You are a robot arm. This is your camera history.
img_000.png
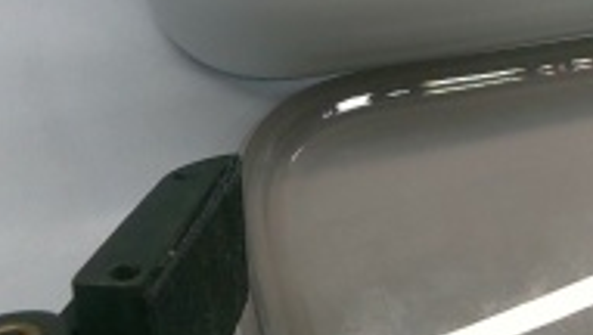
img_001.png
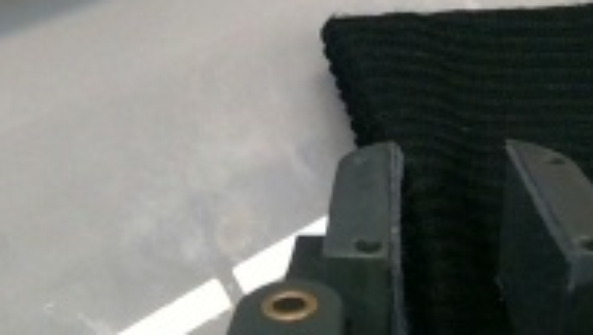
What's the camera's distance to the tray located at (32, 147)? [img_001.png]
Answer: about 12.3cm
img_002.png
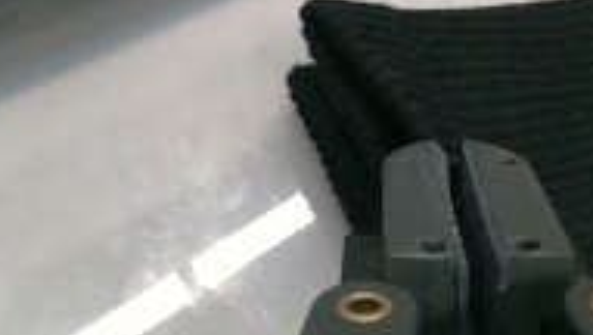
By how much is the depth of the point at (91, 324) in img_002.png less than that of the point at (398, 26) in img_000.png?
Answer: 2.4cm
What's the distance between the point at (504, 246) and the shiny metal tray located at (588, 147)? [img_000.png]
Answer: about 3.7cm
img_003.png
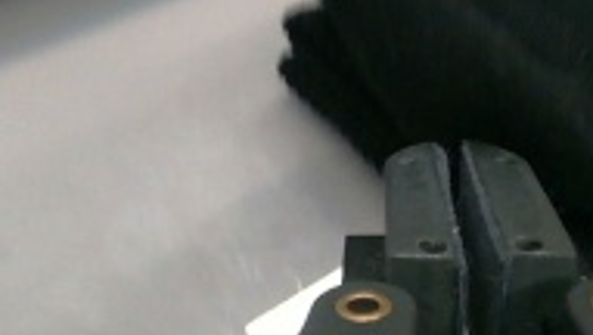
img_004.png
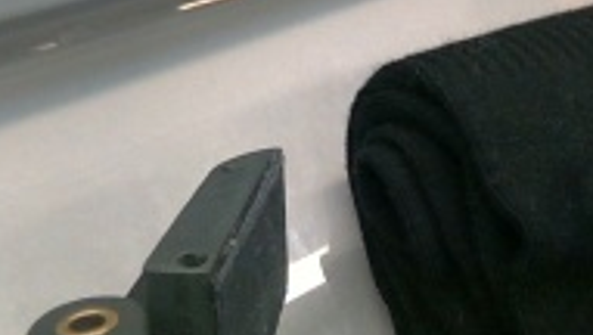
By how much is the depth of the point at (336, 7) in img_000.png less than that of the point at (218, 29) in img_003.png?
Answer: 2.1cm
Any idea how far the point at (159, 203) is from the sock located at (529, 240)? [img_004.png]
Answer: about 7.3cm
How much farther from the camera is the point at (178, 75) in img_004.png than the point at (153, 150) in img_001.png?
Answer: 2.8cm
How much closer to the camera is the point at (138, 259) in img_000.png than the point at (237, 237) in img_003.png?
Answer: 6.3cm
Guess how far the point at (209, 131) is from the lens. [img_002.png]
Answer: about 14.6cm
